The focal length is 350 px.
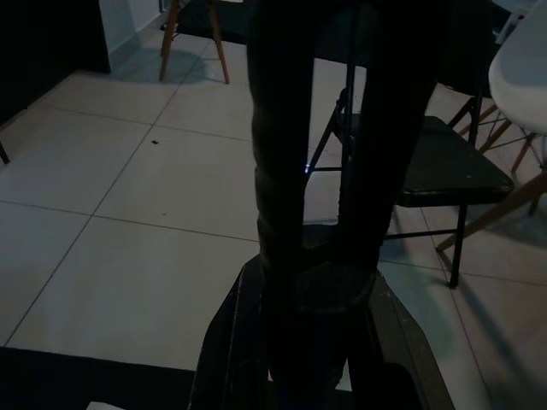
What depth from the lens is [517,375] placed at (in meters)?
0.851

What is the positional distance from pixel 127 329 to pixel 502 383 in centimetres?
89.5

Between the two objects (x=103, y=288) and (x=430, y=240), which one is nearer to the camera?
(x=103, y=288)

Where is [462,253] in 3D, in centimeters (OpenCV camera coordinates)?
(62.0, 16.9, 113.1)

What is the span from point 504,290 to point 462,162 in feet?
1.526

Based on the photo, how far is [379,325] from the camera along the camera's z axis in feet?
0.229

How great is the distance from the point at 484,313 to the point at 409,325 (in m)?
1.092

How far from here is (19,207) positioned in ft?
3.313

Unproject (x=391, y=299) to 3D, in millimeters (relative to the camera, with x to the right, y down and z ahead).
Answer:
(26, 22, 77)

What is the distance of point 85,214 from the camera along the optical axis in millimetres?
1029

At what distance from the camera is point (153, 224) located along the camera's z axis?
41.08 inches

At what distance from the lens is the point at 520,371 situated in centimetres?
86.0

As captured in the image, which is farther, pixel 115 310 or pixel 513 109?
pixel 513 109

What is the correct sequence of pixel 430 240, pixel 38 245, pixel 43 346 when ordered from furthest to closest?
pixel 430 240, pixel 38 245, pixel 43 346

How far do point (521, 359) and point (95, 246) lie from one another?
1.153 m

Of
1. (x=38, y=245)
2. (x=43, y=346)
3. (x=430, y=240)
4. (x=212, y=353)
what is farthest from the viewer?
(x=430, y=240)

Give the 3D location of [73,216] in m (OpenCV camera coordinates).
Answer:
(-0.579, 0.044, 1.017)

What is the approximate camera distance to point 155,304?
0.862 m

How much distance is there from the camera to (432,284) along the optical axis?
3.340 feet

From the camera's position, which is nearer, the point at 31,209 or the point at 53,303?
the point at 53,303

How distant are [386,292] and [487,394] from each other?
3.191 ft

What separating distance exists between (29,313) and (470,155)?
1133 millimetres

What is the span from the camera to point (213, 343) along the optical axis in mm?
68
